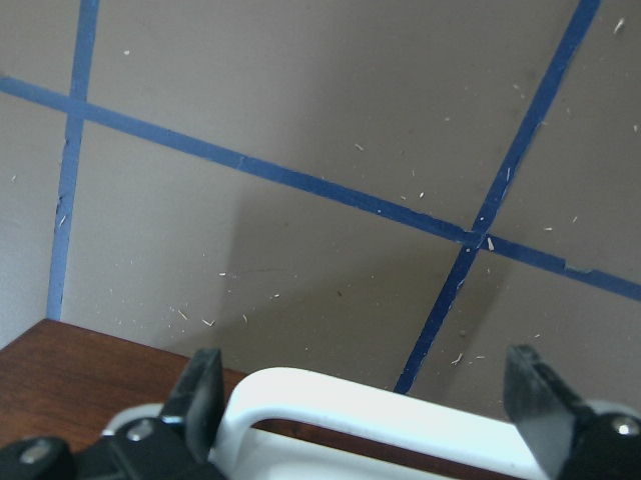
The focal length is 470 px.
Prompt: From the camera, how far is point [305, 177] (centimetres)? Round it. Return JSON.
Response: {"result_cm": 27}

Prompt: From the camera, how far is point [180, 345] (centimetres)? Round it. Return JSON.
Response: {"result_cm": 32}

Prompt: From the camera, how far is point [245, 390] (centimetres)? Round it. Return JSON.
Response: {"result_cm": 17}

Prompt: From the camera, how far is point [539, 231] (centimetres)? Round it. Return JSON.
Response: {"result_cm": 27}

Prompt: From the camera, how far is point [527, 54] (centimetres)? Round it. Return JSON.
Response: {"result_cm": 23}

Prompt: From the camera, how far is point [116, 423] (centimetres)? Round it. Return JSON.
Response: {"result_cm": 22}

